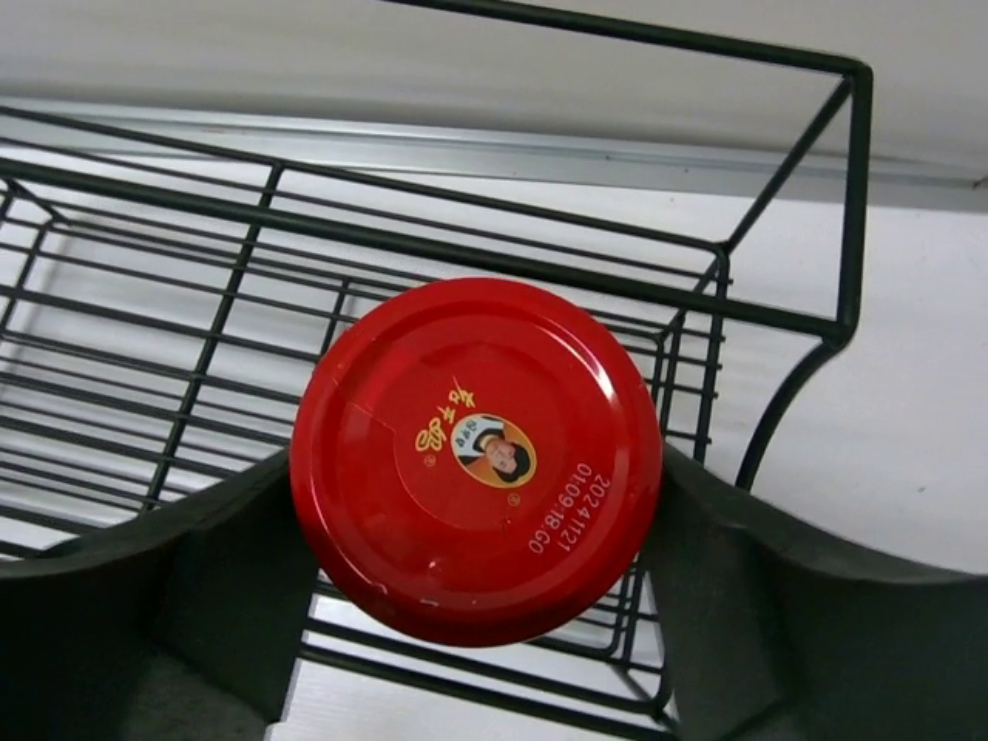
To fit around the red lid, the fingers should spread 65 millimetres.
For the rack versus the red lid, the deeper object is the rack.
